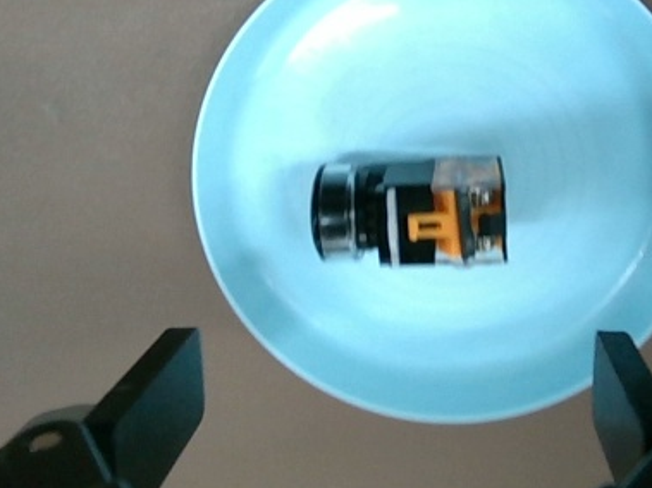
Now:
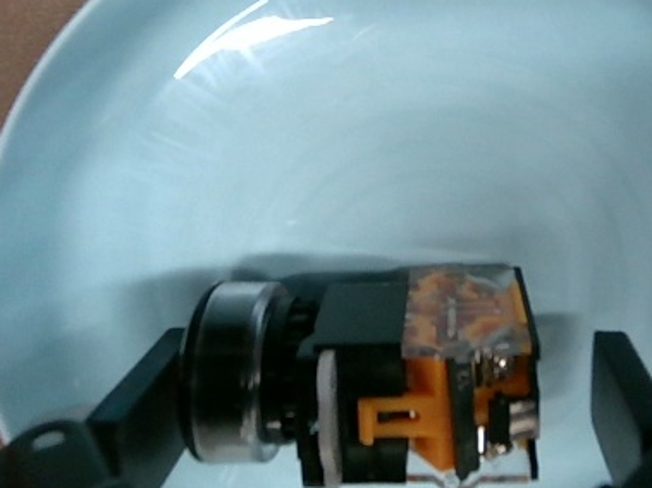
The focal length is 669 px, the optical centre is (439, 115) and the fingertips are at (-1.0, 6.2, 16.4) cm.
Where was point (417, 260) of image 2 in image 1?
[440, 153]
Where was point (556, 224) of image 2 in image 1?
[522, 130]
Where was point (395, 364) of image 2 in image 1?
[427, 196]
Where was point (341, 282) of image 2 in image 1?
[395, 164]
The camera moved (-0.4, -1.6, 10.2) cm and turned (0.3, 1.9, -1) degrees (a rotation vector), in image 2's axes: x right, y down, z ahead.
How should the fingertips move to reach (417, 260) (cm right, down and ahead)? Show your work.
Match in image 1: (440, 153)
Lens distortion: small
With the camera's turn undone = (440, 153) rotated by (-0.3, -1.9, 1) degrees = (417, 156)
Parallax in y = 156 − 260 = -104 px
Pixels from centre = 156 − 115 = 41 px
Depth = (focal length × move down − pixels from centre × move ahead) ÷ parallax = (669 × (-1.6) − 41 × 10.2) ÷ (-104) = (-1070.4 − 418.2) ÷ (-104) = -1488.6 ÷ (-104) = 14.3 cm
Right of the camera = (x − centre x) × depth ÷ focal length = (417 − 439) × 14.3 ÷ 669 = -0.5 cm
Down from the camera = (y − centre y) × depth ÷ focal length = (260 − 115) × 14.3 ÷ 669 = 3.1 cm
Offset = (right, down, depth) − fingertips = (-0.5, 3.1, 14.3) − (-1.0, 6.2, 16.4) = (0.5, -3.1, -2.1) cm
Between the fingers? no
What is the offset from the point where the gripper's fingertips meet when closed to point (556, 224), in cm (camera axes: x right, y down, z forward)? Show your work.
Match in image 1: (522, 130)
Lens distortion: small
With the camera's turn undone = (522, 130) rotated by (-0.3, -1.9, 1) degrees = (499, 135)
Parallax in y = 135 − 224 = -89 px
Pixels from centre = 135 − 115 = 20 px
Depth = (focal length × move down − pixels from centre × move ahead) ÷ parallax = (669 × (-1.6) − 20 × 10.2) ÷ (-89) = (-1070.4 − 204) ÷ (-89) = -1274.4 ÷ (-89) = 14.3 cm
Right of the camera = (x − centre x) × depth ÷ focal length = (556 − 439) × 14.3 ÷ 669 = 2.5 cm
Down from the camera = (y − centre y) × depth ÷ focal length = (224 − 115) × 14.3 ÷ 669 = 2.3 cm
Offset = (right, down, depth) − fingertips = (2.5, 2.3, 14.3) − (-1.0, 6.2, 16.4) = (3.5, -3.9, -2.1) cm
Between the fingers? no
